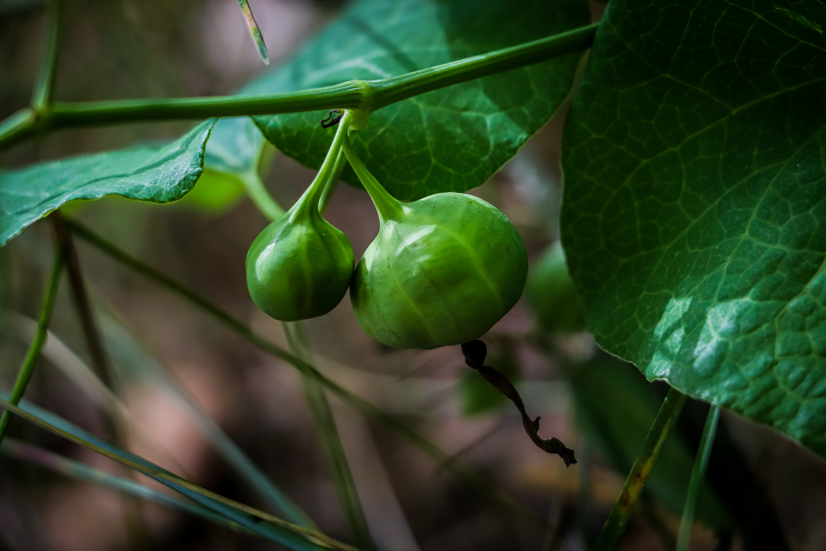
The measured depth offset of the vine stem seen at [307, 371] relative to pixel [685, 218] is 2cm.
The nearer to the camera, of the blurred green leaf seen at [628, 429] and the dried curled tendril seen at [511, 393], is the dried curled tendril.
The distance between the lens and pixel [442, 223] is 6cm.
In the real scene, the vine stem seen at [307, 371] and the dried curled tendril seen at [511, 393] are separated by 3cm, point to point.
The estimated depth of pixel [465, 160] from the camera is 8cm.
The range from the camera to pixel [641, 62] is 7cm.
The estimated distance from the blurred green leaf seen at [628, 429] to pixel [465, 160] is 6cm.
